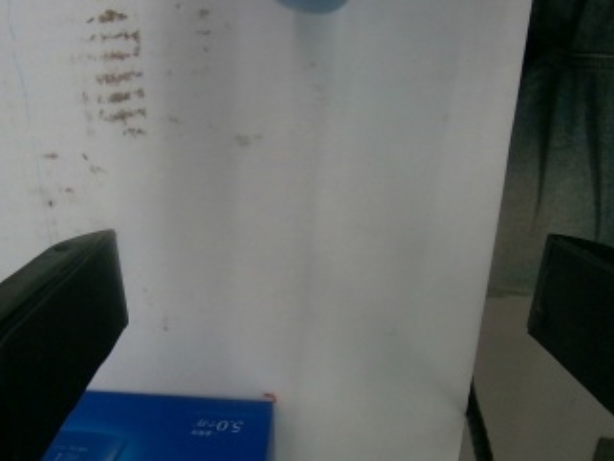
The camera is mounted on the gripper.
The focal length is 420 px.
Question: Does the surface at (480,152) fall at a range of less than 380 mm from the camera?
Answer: yes

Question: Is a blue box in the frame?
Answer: yes

